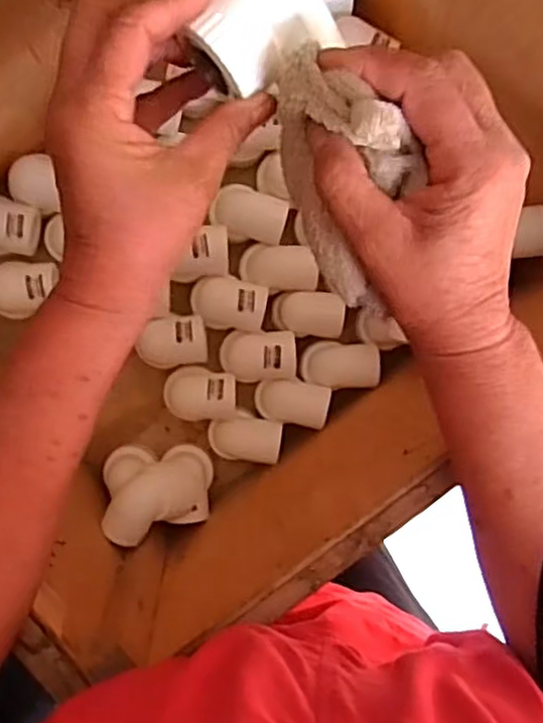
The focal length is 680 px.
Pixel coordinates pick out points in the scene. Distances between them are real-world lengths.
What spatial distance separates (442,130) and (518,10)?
0.509 feet

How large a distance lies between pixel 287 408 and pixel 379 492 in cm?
19.4

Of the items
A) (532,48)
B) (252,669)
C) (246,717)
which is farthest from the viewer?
(532,48)

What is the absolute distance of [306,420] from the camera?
0.536m

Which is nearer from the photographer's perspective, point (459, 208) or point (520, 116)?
point (459, 208)

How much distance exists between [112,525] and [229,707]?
0.273 m

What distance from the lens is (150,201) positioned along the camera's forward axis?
10.88 inches

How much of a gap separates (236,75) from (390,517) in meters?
0.220

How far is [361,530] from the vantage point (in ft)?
1.136

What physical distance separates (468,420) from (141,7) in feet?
0.701

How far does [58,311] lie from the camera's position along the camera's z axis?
28.9 cm

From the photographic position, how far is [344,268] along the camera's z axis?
0.313 meters

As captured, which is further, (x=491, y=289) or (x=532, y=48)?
(x=532, y=48)

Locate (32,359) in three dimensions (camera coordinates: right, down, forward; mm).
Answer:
(-101, 0, 285)

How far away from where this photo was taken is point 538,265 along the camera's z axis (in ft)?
1.605

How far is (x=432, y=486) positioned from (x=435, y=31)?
292 millimetres

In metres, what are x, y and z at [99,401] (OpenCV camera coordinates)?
(-0.076, 0.018, 0.295)

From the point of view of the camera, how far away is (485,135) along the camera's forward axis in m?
0.270

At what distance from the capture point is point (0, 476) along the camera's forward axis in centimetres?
27.8

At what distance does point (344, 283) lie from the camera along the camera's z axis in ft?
1.040

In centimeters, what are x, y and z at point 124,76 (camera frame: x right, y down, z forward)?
(-5.6, -10.7, 26.4)

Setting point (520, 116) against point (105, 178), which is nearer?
point (105, 178)

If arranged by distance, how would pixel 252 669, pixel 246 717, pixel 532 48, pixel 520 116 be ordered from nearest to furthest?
pixel 246 717 < pixel 252 669 < pixel 532 48 < pixel 520 116
